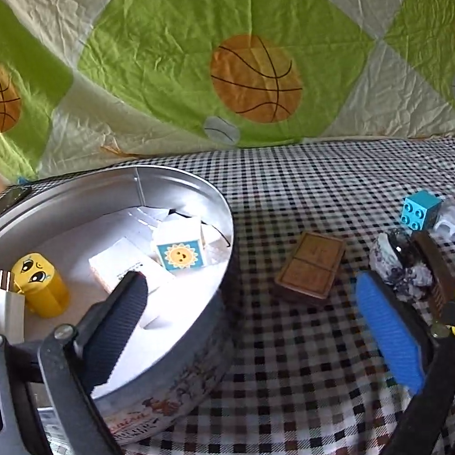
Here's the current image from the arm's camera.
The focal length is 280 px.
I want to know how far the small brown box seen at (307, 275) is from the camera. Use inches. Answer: 8.0in
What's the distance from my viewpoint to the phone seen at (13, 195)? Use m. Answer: 0.389m
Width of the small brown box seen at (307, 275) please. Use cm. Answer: 4.0cm
